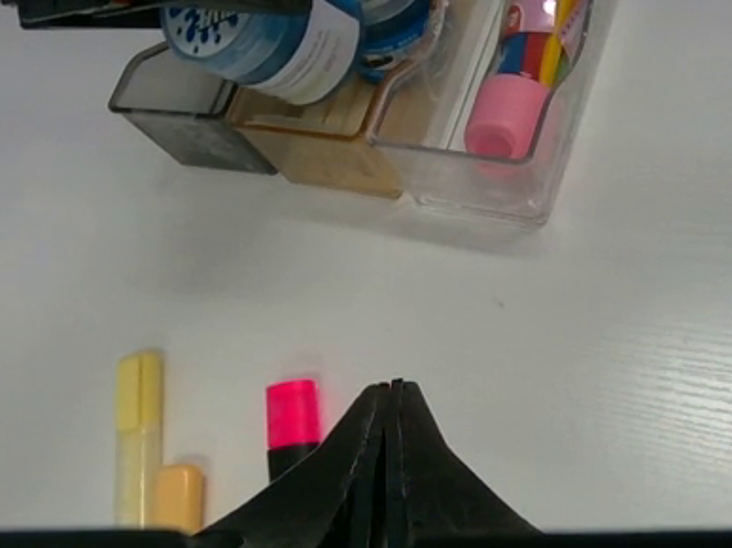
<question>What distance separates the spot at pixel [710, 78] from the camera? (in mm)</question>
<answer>Looks like 367 mm.</answer>
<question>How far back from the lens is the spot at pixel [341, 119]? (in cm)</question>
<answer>Looks like 36.3 cm.</answer>
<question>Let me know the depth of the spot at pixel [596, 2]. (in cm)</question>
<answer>Close to 37.7 cm.</answer>
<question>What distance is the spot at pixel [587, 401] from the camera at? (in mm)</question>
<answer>323 mm from the camera.</answer>
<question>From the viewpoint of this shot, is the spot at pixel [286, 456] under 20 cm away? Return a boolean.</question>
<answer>False</answer>
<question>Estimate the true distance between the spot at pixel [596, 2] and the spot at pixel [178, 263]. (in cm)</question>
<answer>~26.8 cm</answer>
